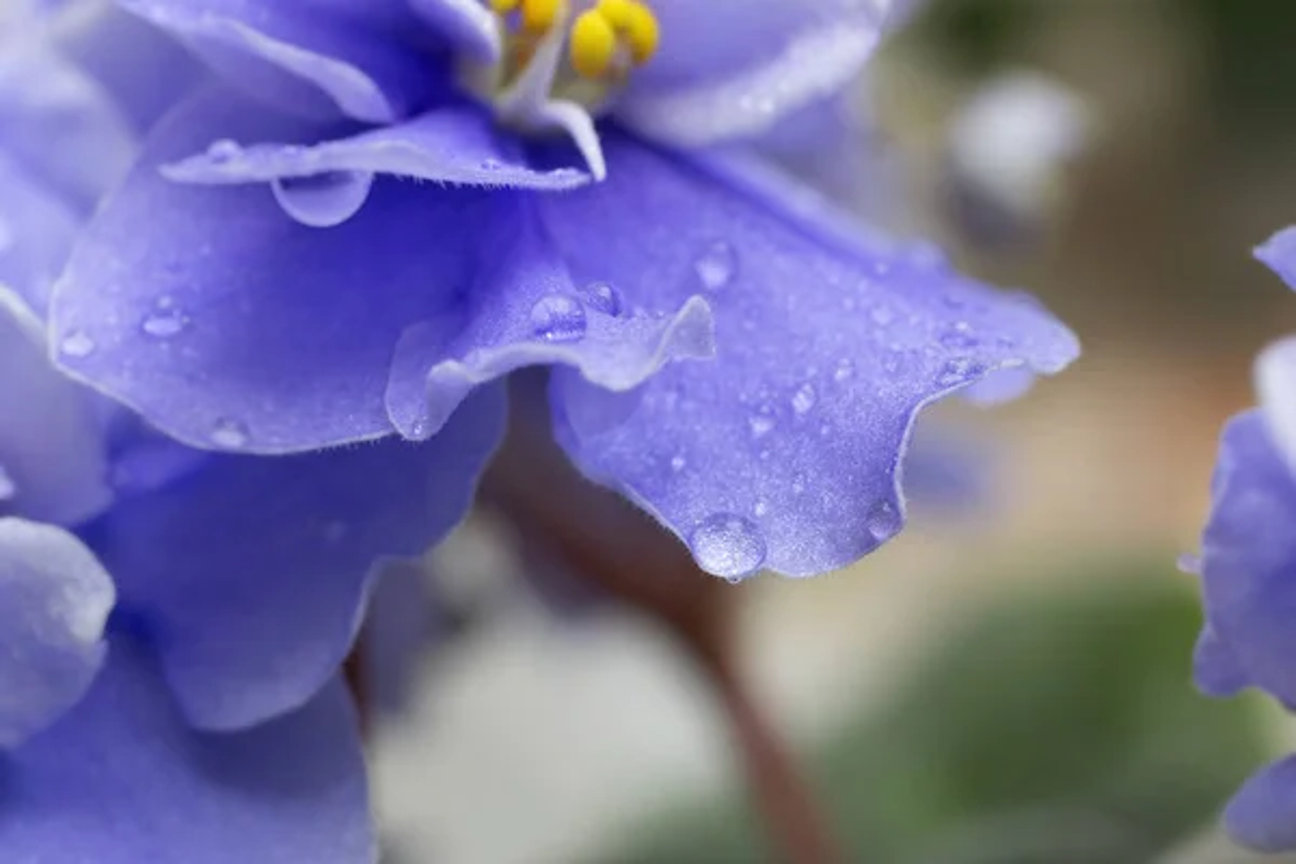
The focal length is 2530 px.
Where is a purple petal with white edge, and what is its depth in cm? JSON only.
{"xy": [774, 363], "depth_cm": 8.5}
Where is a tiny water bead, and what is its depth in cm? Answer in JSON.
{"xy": [322, 197], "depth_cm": 8.3}
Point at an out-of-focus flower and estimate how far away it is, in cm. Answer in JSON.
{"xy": [1014, 154], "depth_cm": 14.5}
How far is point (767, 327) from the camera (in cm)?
8.6
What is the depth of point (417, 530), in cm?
8.6
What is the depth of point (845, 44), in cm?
9.1
